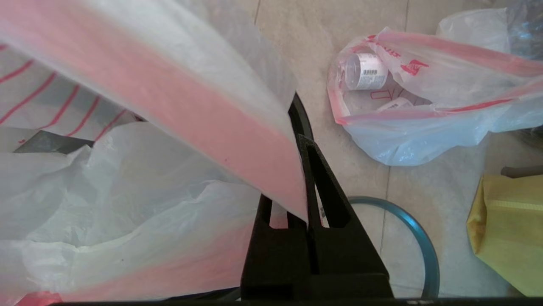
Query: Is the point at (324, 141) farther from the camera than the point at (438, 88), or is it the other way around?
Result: the point at (324, 141)
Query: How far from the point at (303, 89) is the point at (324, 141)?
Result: about 10.5 cm
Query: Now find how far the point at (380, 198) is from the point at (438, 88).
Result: about 21.1 cm
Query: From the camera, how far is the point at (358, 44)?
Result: about 47.0 cm
